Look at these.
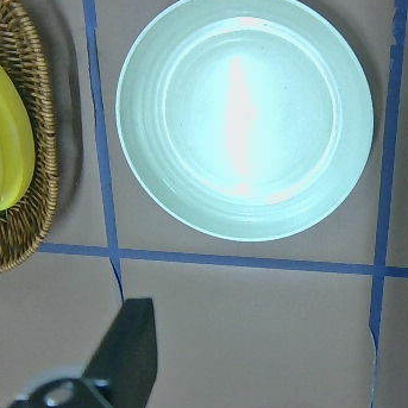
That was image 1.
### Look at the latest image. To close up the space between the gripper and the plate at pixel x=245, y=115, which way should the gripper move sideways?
Left

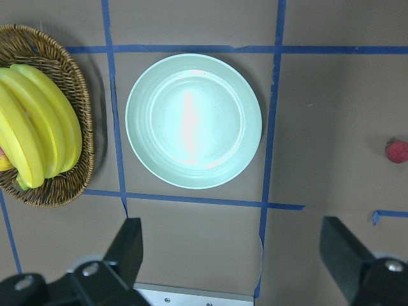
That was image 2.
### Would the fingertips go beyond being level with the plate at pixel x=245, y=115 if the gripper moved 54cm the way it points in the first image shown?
Yes

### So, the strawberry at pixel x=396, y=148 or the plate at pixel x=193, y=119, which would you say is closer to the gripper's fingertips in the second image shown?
The plate

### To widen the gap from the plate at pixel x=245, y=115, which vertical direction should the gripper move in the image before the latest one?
Down

